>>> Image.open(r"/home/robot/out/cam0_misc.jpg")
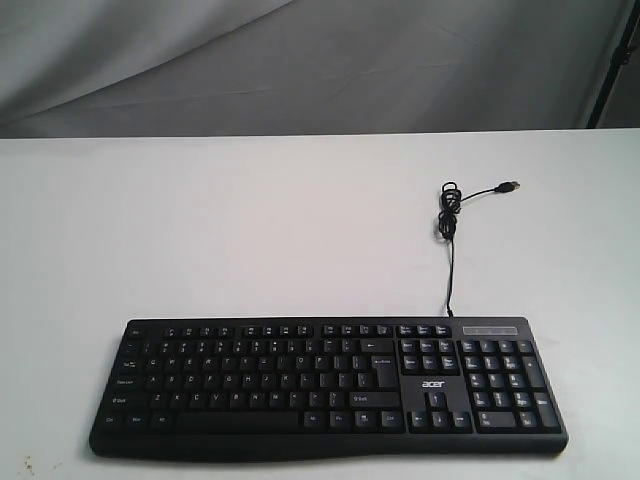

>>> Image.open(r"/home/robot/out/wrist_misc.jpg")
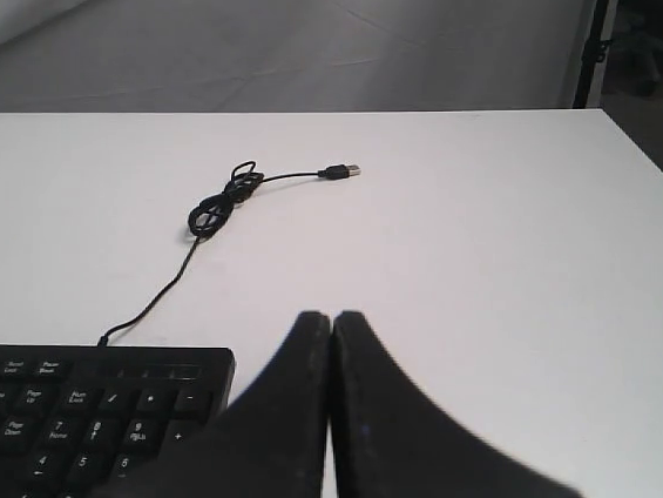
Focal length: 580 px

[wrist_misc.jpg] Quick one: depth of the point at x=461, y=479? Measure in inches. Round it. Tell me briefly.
Roughly 2 inches.
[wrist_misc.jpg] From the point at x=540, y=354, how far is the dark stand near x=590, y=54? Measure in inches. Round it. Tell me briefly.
Roughly 36 inches.
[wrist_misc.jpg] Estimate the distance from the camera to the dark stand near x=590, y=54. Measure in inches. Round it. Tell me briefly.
It's roughly 43 inches from the lens.
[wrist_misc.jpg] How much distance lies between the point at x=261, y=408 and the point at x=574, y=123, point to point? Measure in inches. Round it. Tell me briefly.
Around 25 inches, point to point.
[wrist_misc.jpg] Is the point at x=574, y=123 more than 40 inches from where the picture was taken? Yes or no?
No
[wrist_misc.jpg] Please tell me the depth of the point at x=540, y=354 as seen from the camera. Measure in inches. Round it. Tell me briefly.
Approximately 14 inches.
